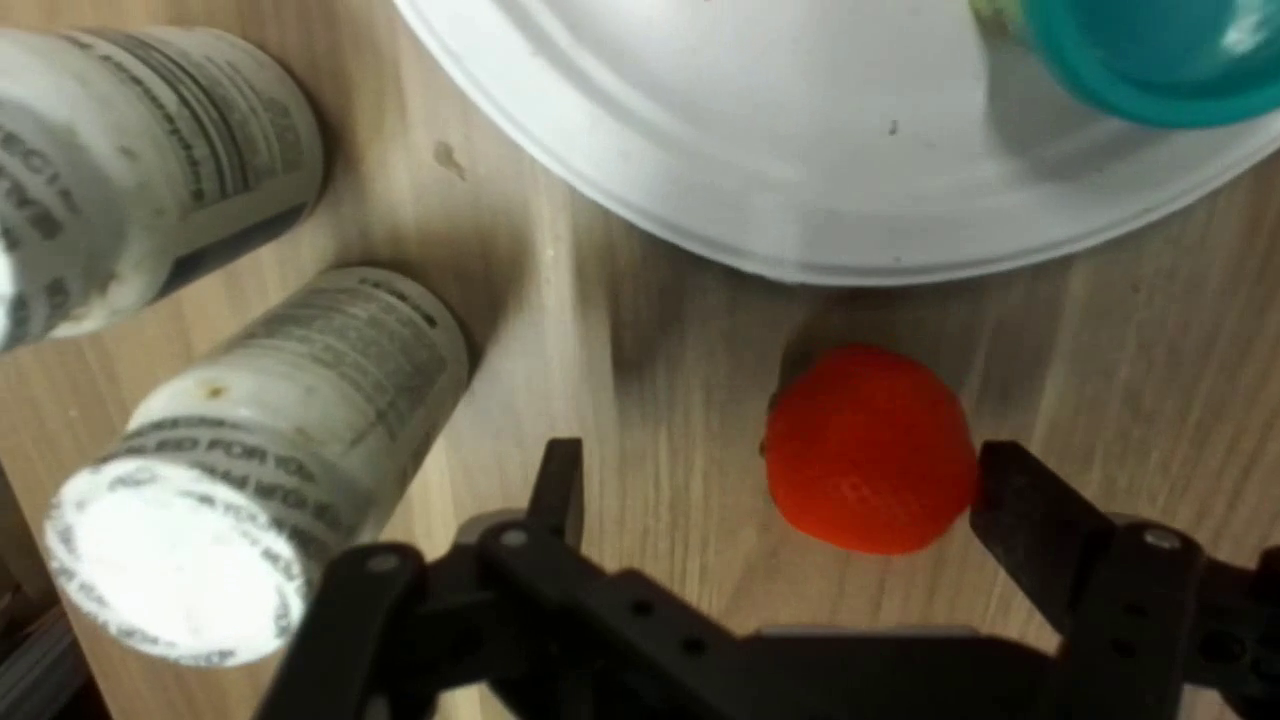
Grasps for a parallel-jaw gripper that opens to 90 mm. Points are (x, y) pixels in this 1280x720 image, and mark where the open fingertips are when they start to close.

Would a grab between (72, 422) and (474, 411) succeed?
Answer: Yes

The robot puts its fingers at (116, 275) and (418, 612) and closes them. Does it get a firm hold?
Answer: No

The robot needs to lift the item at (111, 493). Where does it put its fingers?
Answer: [[96, 440], [472, 477]]

